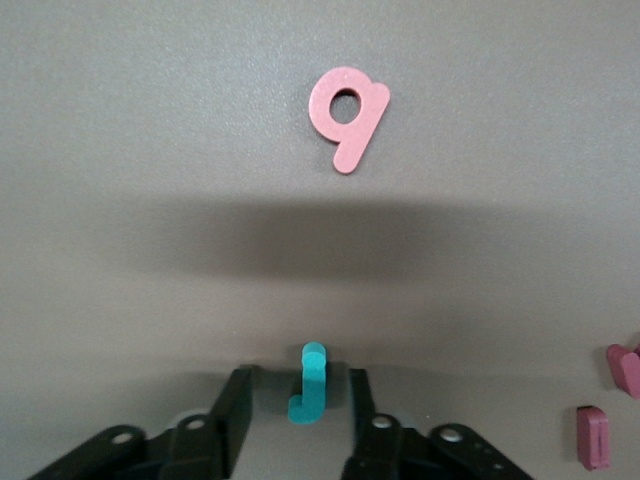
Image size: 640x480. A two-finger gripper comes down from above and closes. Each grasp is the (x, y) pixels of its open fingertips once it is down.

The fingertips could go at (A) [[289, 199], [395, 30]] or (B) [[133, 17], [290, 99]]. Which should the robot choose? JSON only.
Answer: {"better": "A", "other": "misses"}

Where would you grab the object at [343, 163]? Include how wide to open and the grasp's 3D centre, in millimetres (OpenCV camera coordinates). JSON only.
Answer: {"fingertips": [[279, 87], [396, 150]], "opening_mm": 47, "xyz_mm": [6, -45, 138]}

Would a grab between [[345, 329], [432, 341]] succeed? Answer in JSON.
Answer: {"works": false, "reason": "misses"}

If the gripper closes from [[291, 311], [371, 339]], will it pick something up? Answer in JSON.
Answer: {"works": false, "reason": "misses"}

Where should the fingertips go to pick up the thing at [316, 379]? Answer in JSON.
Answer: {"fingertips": [[269, 373], [354, 390]]}

